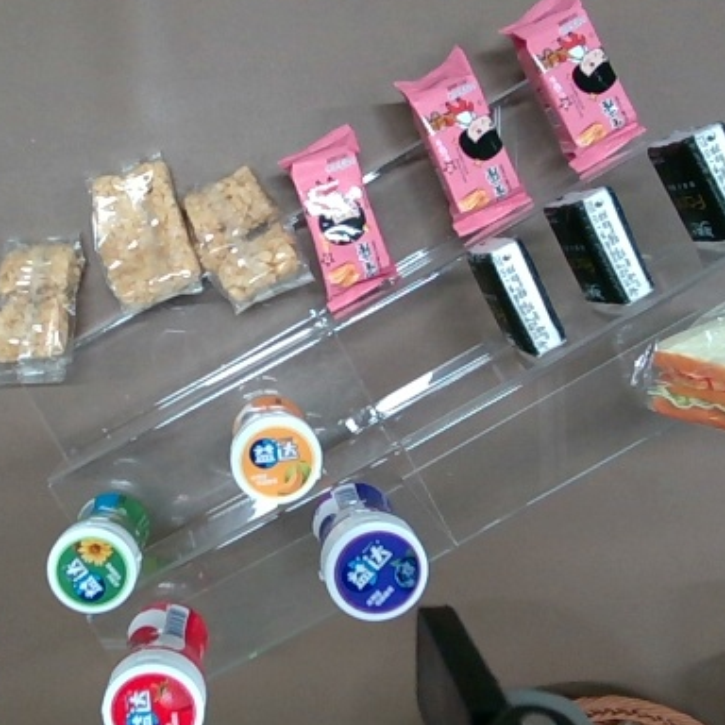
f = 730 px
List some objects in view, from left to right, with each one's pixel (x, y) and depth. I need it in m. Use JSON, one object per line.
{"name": "beige wrapped snack", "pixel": [142, 242], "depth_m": 0.557}
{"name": "beige wrapped snack", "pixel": [244, 244], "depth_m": 0.544}
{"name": "pink snack packet", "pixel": [354, 257], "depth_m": 0.529}
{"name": "pink snack packet", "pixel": [482, 187], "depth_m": 0.525}
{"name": "black rectangular box", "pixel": [503, 269], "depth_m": 0.454}
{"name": "black rectangular box", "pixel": [591, 229], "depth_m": 0.453}

